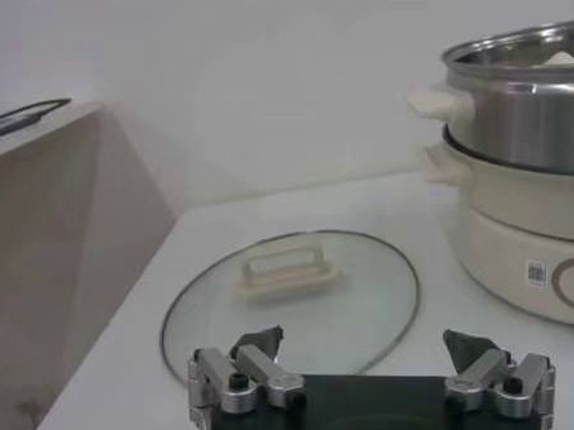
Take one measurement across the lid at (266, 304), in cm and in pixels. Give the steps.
True size ≈ 28.1 cm
Edges: (169, 309), (419, 298)
Apparent size = √((419 − 169)² + (309 − 298)²) = 250 px
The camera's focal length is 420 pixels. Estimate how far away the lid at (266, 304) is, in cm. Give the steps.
Depth = focal length × true size ÷ apparent size = 420 × 28.1 ÷ 250 = 47.2 cm
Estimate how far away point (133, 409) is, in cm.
36.0
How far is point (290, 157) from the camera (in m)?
0.704
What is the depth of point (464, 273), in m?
0.453
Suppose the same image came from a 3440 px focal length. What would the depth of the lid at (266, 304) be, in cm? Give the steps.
Depth = focal length × true size ÷ apparent size = 3440 × 28.1 ÷ 250 = 386.7 cm
